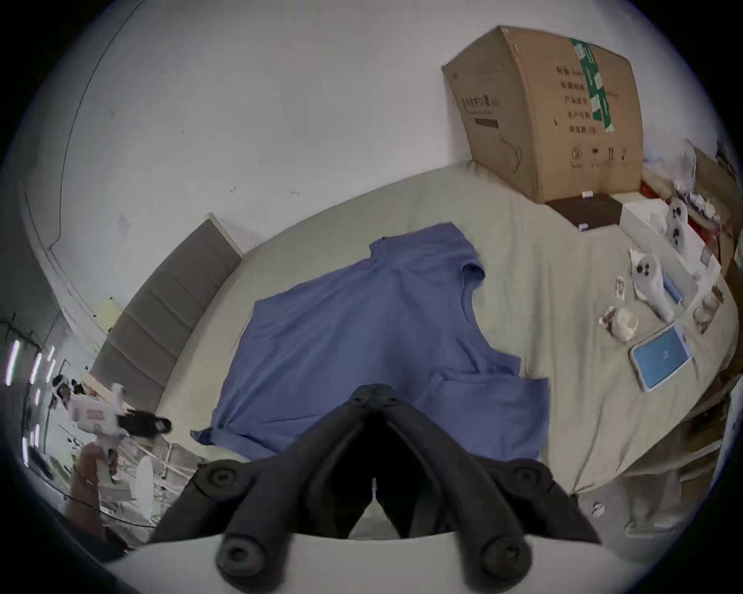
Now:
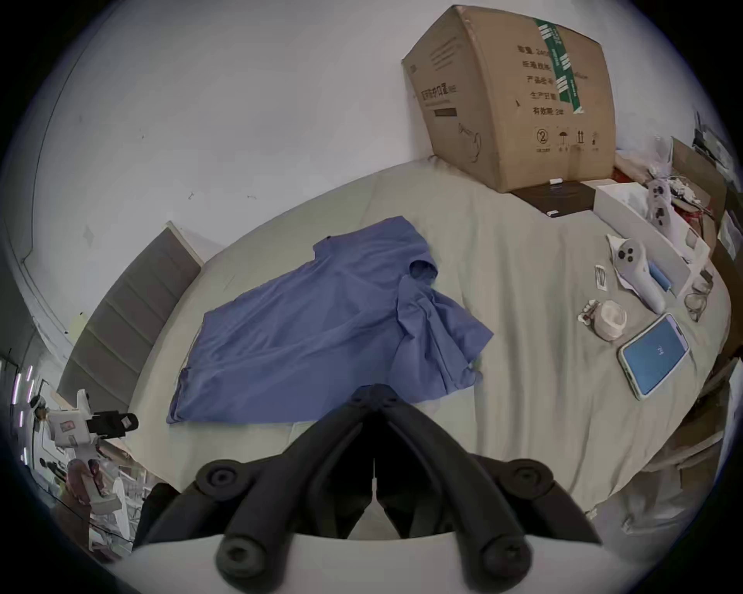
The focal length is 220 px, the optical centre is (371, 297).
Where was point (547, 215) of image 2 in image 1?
[578, 228]
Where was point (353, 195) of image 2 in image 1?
[398, 196]
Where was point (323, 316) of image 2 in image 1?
[384, 309]
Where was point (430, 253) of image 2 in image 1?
[478, 258]
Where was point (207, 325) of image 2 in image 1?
[258, 313]
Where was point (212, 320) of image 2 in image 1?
[264, 309]
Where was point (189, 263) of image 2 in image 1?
[229, 254]
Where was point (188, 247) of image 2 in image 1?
[229, 238]
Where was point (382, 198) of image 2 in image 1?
[427, 202]
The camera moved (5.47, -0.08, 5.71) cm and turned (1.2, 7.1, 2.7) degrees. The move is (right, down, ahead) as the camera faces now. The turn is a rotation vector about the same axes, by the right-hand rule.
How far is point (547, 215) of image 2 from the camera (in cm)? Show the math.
Match in image 1: (578, 228)
Lens distortion: too large to triangulate
Depth ≈ 34.3 cm
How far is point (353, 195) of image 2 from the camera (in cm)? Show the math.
Match in image 1: (398, 196)
Lens distortion: too large to triangulate
Depth ≈ 77.8 cm
